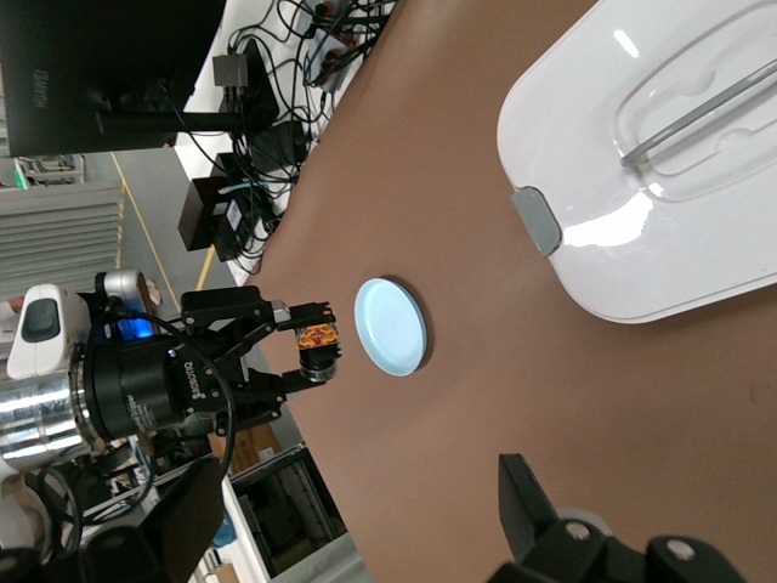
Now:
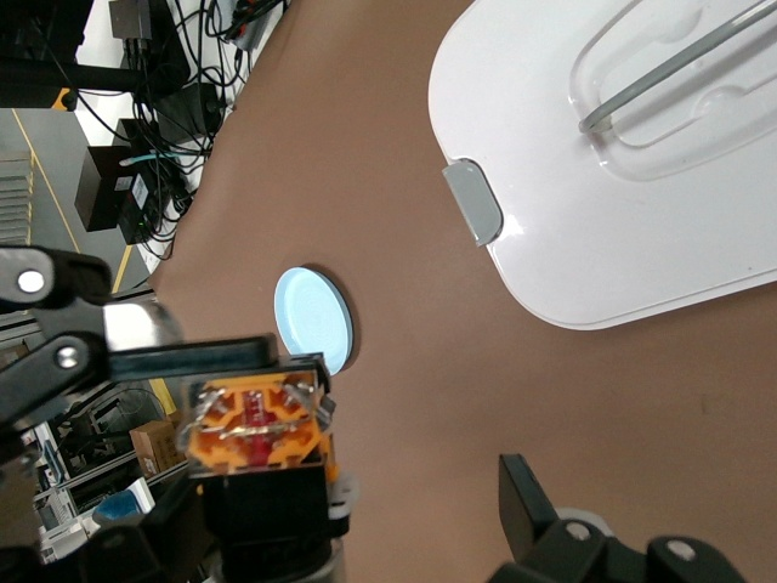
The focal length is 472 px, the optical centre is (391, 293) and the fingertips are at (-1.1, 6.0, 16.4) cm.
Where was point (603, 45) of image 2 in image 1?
[638, 98]
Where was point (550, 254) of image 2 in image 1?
[601, 261]
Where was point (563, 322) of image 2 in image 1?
[615, 317]
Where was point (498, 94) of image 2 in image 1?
[555, 136]
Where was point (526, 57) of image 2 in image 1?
[577, 108]
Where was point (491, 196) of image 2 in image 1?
[551, 216]
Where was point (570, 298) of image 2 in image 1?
[620, 296]
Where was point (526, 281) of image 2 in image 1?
[582, 284]
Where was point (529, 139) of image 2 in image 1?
[582, 170]
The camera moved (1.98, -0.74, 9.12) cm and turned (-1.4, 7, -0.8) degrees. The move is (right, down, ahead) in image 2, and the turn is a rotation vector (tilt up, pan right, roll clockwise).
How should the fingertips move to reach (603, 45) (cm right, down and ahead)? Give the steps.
In image 1: (638, 98)
Lens distortion: small
Without the rotation = (638, 98) rotated by (1.4, -7, 0.8) degrees = (573, 98)
Parallax in y = 98 - 45 = 53 px
Pixels from centre = 98 - 293 = -195 px
Depth = (focal length × move down - pixels from centre × move ahead) / parallax = (472 × (-0.74) - (-195) × 9.12) / 53 = (-349.28 - (-1778.4)) / 53 = 1429.12 / 53 = 27.0 cm
Right of the camera ≈ 12.3 cm
Down from the camera ≈ -14.4 cm
From the fingertips = (right, down, depth) - fingertips = (12.3, -14.4, 27.0) - (-1.1, 6.0, 16.4) = (13.4, -20.4, 10.6) cm
Would closing now pinch that exact spot? no
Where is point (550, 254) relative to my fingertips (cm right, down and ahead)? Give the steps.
In image 1: (601, 261)
Lens distortion: small, but the parallax is too slight for a reliable depth
Depth ≈ 31.9 cm
Right of the camera = (x - centre x) × depth / focal length = (550 - 391) × 31.9 / 472 = 10.7 cm
Down from the camera = (y - centre y) × depth / focal length = (254 - 293) × 31.9 / 472 = -2.6 cm
From the fingertips = (right, down, depth) - fingertips = (10.7, -2.6, 31.9) - (-1.1, 6.0, 16.4) = (11.8, -8.6, 15.5) cm
Would closing now pinch that exact spot? no
